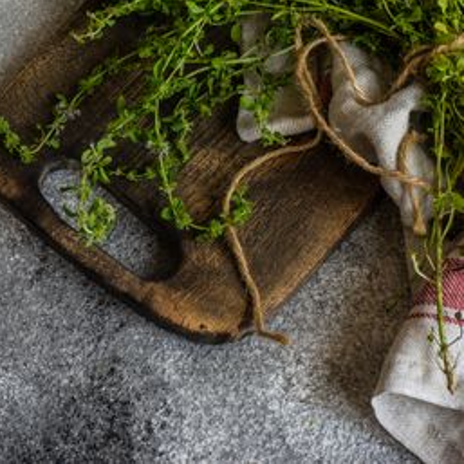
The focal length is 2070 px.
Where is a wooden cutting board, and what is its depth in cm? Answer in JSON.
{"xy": [199, 268], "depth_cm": 121.8}
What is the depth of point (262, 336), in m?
1.217
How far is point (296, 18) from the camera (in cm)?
120.7
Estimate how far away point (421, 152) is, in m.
1.208
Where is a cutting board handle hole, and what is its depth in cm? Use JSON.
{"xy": [123, 233], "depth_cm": 125.7}
